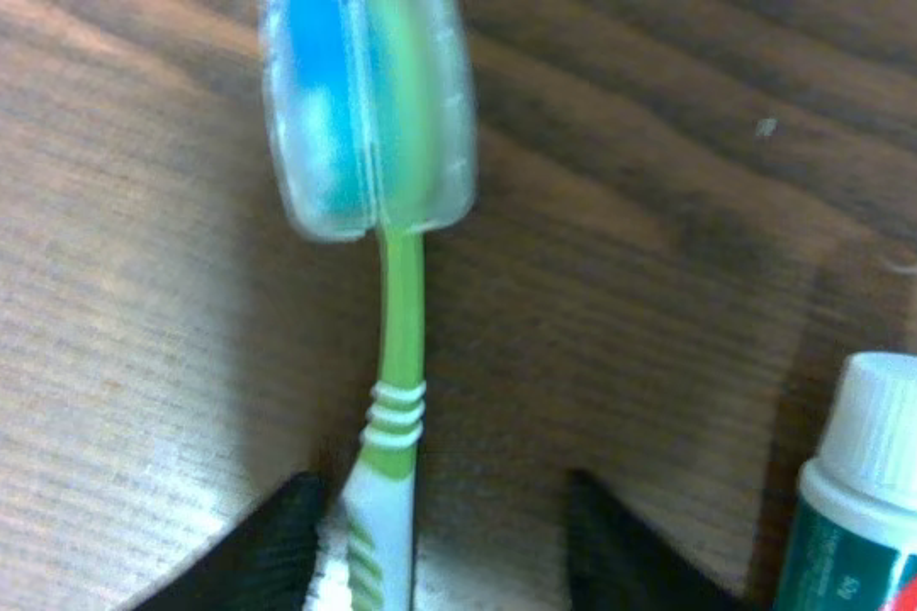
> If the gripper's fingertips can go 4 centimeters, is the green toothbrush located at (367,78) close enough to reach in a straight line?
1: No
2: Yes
1
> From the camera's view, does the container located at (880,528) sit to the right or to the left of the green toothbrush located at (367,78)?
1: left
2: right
2
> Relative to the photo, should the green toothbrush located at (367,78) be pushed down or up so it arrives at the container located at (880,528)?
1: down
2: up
1
